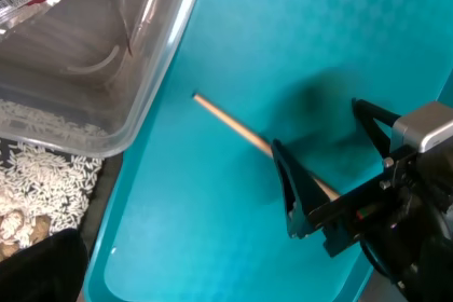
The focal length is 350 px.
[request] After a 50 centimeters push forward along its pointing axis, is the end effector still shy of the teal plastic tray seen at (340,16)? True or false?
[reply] False
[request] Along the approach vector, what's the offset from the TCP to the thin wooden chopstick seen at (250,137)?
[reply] 8.2 inches
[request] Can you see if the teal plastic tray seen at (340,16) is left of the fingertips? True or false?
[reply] False
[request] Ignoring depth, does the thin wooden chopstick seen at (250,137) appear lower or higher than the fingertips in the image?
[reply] Higher
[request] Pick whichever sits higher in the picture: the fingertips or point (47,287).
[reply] The fingertips
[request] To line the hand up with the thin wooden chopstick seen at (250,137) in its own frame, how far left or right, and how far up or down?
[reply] 0.1 inches to the left, 3.1 inches down
